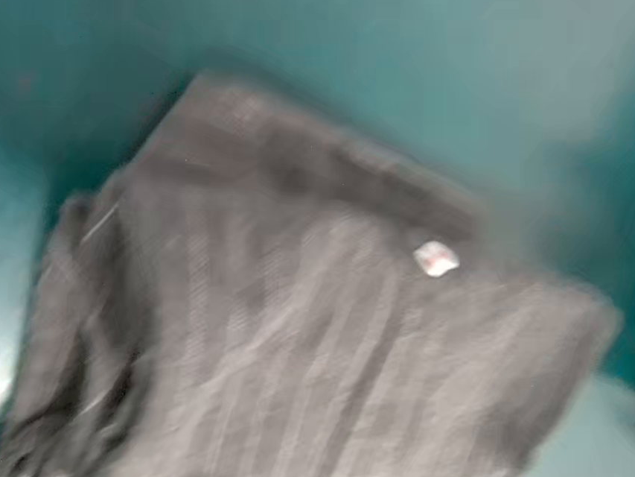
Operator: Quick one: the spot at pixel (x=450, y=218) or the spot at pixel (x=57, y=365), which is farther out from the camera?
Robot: the spot at pixel (x=450, y=218)
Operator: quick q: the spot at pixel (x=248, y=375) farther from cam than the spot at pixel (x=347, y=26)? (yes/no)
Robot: no
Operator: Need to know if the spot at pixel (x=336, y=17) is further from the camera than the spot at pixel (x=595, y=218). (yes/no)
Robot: no
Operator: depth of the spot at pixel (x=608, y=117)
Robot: 27.4 cm
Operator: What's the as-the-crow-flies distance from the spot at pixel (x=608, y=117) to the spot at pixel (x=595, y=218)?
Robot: 5.4 cm
